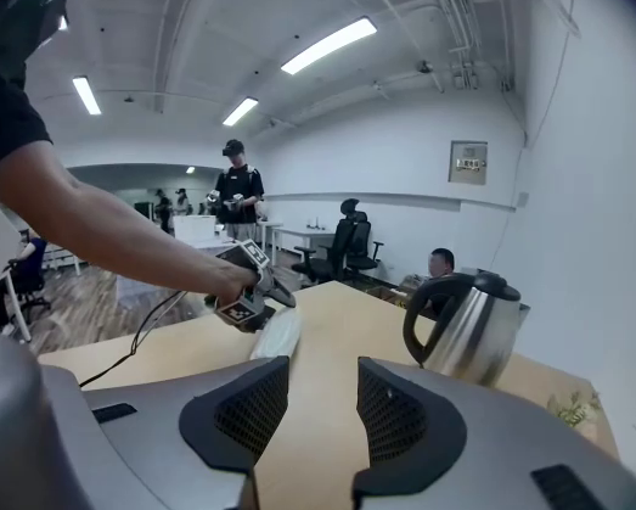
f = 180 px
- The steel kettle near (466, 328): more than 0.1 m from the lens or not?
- yes
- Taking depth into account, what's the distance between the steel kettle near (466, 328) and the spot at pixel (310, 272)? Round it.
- I'd say 1.7 m.
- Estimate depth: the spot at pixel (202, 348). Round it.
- Approximately 0.3 m.
